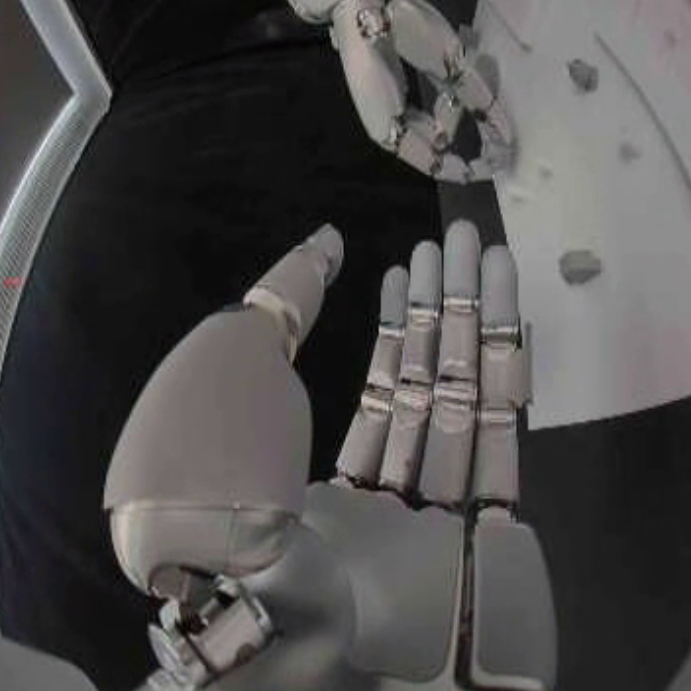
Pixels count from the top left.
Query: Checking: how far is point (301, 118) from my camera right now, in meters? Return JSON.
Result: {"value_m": 1.031}
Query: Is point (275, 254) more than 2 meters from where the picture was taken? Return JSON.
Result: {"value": false}
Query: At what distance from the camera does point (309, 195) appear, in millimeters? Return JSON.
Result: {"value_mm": 916}
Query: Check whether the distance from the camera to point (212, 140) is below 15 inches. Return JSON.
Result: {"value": false}
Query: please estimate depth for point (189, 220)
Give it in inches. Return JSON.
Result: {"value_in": 33.2}
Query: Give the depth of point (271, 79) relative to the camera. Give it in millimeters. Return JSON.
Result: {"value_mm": 1112}
